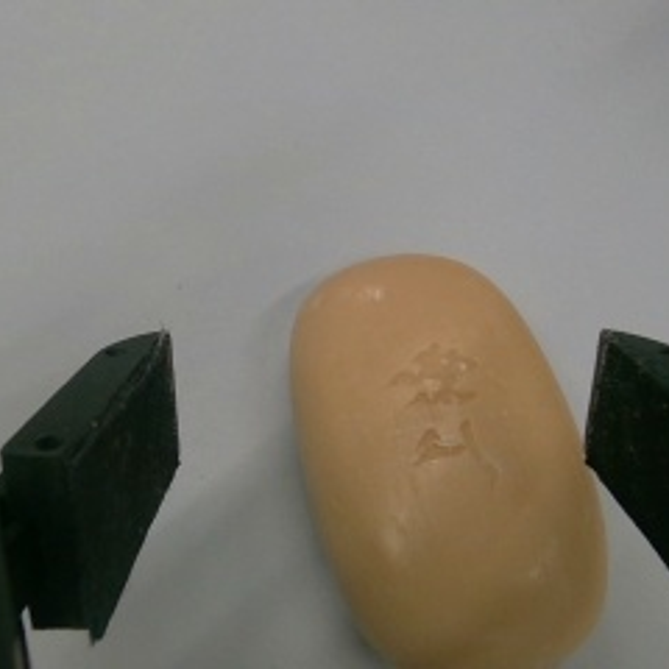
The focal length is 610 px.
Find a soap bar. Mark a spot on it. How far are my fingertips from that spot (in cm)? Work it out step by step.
Where the fingertips would meet: at (369, 375), depth: about 11.4 cm
Soap bar: at (450, 486), depth: about 11.2 cm
Forward = object depth - fingertip depth = 11.2 - 11.4 = -0.2 cm
Right of the fingertips: about 1.5 cm
Down from the fingertips: about 2.1 cm
Distance = sqrt(forward^2 + right^2 + down^2) = sqrt((-0.2)^2 + 1.5^2 + 2.1^2) = 2.6 cm
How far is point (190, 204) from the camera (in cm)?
17.6
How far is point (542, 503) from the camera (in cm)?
11.2
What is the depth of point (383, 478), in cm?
11.5
